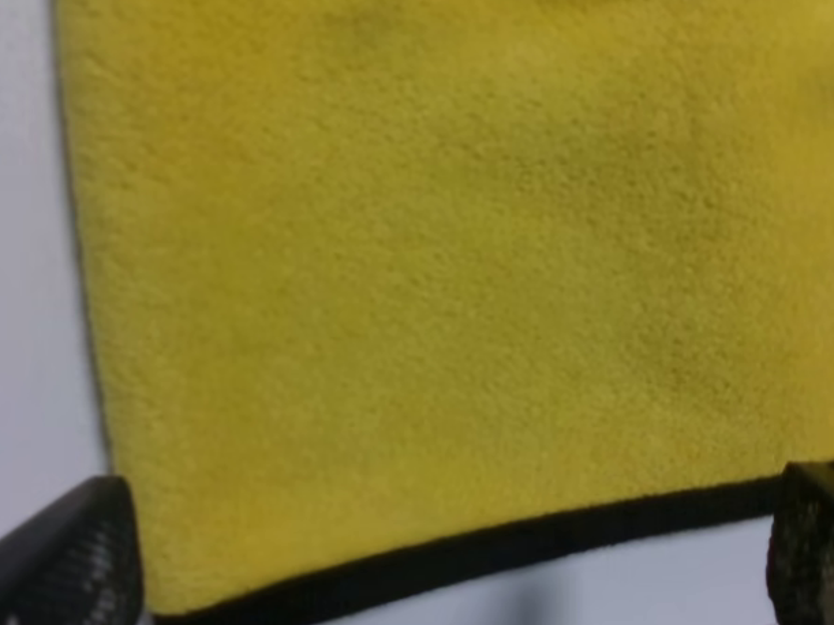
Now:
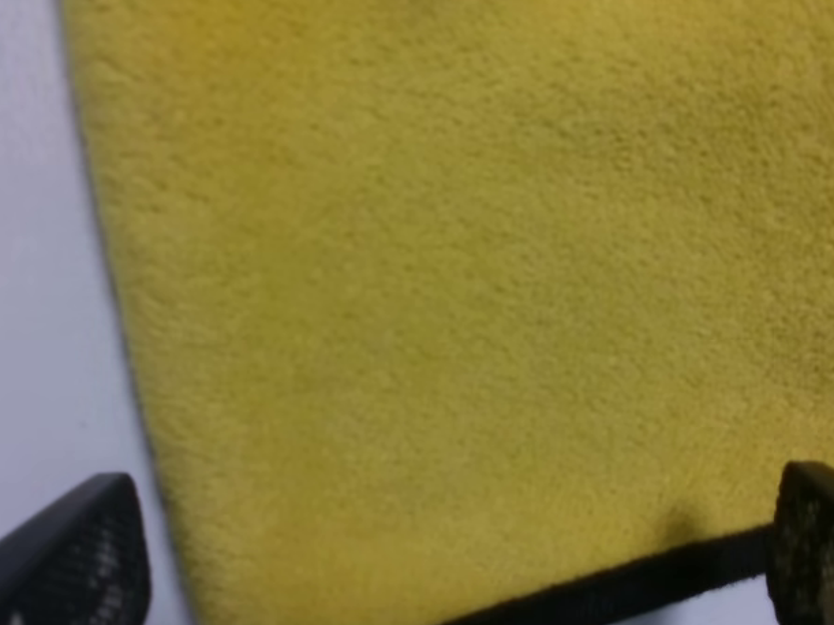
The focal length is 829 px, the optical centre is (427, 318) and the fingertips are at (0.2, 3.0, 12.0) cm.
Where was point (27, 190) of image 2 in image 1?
[14, 171]
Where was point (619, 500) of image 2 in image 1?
[503, 470]
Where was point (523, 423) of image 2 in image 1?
[427, 398]
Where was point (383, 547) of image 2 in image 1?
[298, 494]
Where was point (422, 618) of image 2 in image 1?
[327, 557]
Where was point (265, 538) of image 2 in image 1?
[197, 476]
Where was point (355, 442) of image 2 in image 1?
[280, 402]
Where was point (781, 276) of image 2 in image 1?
[649, 291]
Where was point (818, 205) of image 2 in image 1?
[682, 234]
